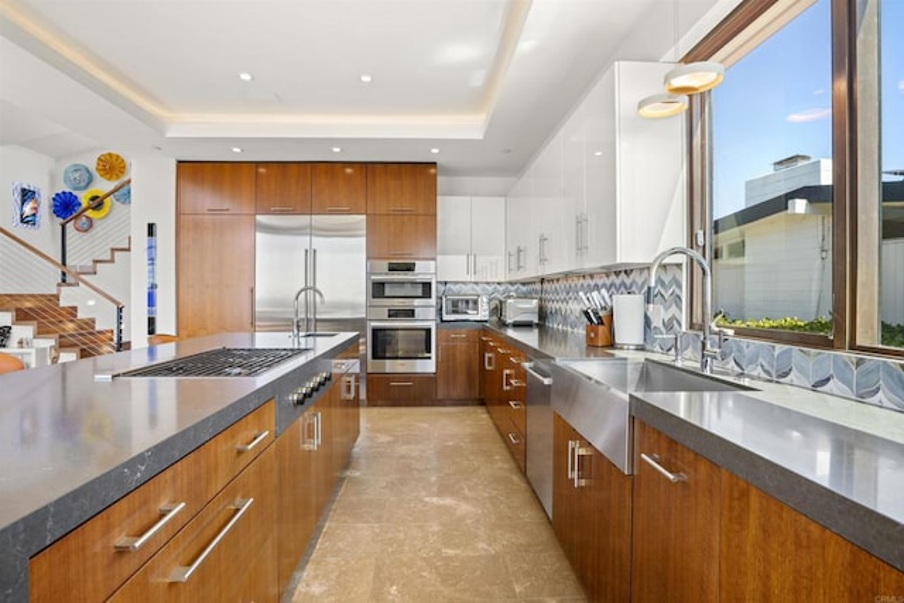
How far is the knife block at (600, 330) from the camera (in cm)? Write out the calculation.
Opposite edges: (602, 314), (602, 347)
Actual size ≈ 20.2 cm
Apparent size = 347 - 314 = 33 px
Focal length ≈ 460 px
Depth = focal length × actual size / apparent size = 460 × 20.2 / 33 = 281.6 cm
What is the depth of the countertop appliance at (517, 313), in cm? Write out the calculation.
Opposite edges: (500, 311), (539, 311)
Actual size ≈ 37.9 cm
Apparent size = 539 - 500 = 39 px
Depth = focal length × actual size / apparent size = 460 × 37.9 / 39 = 447.0 cm
